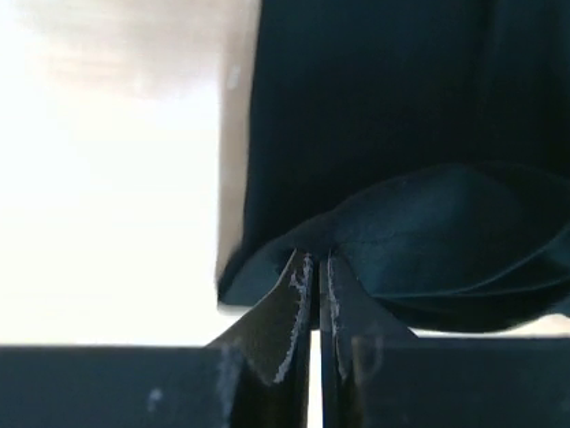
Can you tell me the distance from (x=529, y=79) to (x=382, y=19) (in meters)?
0.090

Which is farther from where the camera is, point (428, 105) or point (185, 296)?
point (185, 296)

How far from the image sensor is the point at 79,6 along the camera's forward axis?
21.8 cm

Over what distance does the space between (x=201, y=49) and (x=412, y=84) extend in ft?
0.333

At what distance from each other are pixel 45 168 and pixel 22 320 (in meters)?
0.086

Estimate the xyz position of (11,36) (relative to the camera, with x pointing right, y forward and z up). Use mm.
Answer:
(-109, 219, 71)

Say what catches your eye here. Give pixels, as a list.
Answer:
- hem (440, 233)

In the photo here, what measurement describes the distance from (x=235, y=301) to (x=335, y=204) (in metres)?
0.077

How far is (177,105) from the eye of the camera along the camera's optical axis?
244 millimetres

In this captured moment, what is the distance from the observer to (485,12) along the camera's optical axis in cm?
24.6

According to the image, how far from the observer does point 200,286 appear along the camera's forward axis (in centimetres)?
29.4

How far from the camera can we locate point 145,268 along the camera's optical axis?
0.926 ft

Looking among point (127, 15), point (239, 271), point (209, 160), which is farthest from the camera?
point (239, 271)

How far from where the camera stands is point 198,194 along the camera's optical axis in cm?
26.7

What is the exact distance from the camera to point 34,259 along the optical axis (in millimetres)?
269

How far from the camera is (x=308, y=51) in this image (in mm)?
241

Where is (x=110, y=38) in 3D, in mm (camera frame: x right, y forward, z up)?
(-72, 226, 73)

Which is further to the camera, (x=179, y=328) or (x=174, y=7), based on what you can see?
(x=179, y=328)
